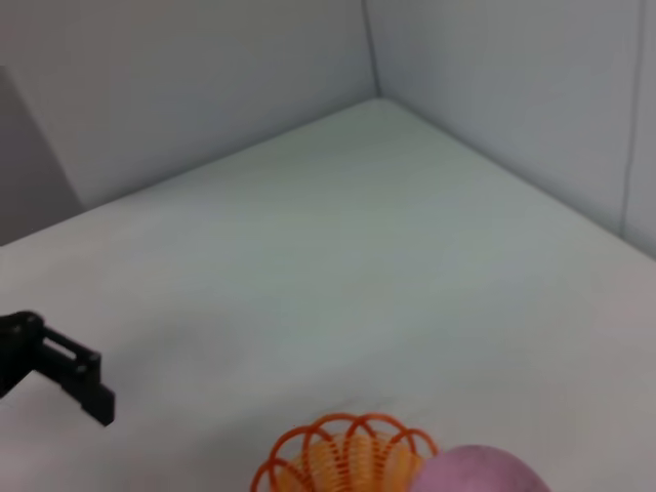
Is the spot at (226, 186) at a shallower depth than the spot at (523, 36)? No.
What's the extra depth of the spot at (35, 157) beyond the spot at (107, 369)? (Unit: cm) 25.6
Report the depth value at the spot at (560, 198). (Unit: cm) 56.4
Could you check if the spot at (436, 181) is closer to the camera than 30 cm? No.
I'm wondering how far the spot at (523, 36) is from the spot at (226, 186). (Unit: cm) 35.1
If I'm looking through this camera, how far away is the spot at (312, 305)? (Unit: cm) 51.8
